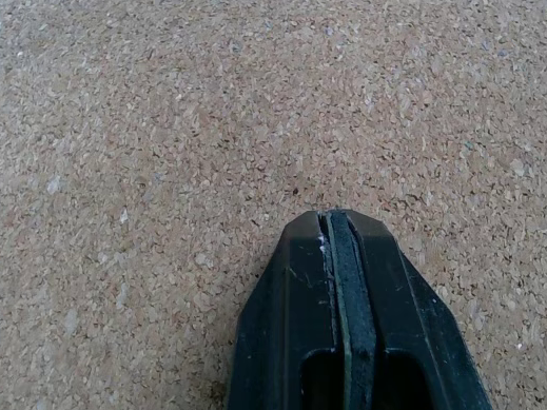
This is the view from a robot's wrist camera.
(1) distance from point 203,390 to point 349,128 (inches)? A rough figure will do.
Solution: Roughly 3in
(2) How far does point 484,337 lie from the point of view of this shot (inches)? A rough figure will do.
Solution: Roughly 4in
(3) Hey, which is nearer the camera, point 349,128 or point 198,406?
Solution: Point 198,406
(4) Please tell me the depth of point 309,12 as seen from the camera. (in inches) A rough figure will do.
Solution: Roughly 5in
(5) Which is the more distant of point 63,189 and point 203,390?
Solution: Point 63,189
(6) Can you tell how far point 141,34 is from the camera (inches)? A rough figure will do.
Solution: Roughly 5in
